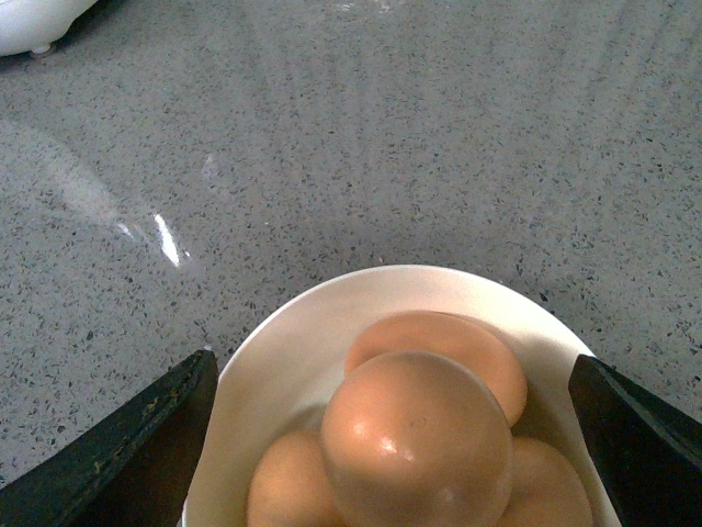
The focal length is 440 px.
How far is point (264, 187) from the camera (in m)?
0.23
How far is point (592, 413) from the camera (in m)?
0.09
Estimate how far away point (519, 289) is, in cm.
18.3
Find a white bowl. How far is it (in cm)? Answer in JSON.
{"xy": [283, 373], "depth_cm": 13.9}
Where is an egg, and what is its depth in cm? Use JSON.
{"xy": [418, 436], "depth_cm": 8.0}
